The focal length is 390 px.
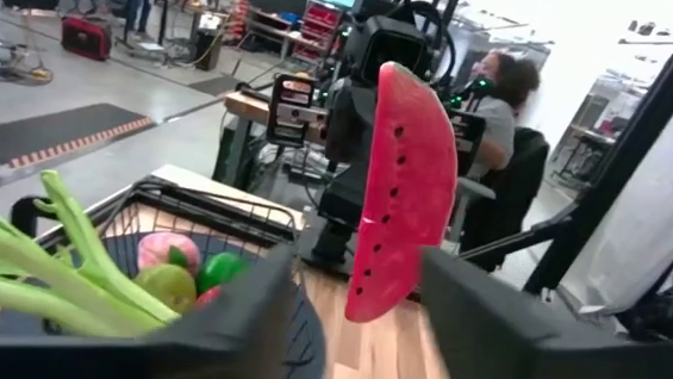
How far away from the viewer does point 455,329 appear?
8.4 centimetres

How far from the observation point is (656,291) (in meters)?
2.494

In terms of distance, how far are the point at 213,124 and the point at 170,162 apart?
1.122 m

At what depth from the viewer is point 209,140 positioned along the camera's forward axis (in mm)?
3440

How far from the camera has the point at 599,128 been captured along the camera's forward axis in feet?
15.024

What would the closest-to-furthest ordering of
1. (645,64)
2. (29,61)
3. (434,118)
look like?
(434,118) → (29,61) → (645,64)

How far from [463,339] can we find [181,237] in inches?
19.28

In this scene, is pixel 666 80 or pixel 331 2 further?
pixel 331 2

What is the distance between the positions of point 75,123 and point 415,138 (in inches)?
135.38

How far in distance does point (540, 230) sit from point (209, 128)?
3531mm

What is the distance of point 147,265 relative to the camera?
0.475 meters

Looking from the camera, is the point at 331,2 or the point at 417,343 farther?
the point at 331,2

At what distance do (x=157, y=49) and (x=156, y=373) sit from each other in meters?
5.921

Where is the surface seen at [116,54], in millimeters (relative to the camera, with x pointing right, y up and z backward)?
(-2852, 1748, -4910)

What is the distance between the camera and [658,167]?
263.3cm

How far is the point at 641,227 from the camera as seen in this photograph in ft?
8.657

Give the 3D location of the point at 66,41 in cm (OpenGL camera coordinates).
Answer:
(-315.1, 172.8, -440.0)

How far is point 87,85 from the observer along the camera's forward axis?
11.958ft

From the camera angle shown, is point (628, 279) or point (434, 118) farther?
point (628, 279)

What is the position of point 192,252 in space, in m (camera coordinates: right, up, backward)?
(-0.192, -0.083, -0.506)

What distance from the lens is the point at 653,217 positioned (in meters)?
2.572

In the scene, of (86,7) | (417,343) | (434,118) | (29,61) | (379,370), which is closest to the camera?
(434,118)

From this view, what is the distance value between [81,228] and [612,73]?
17.844 feet
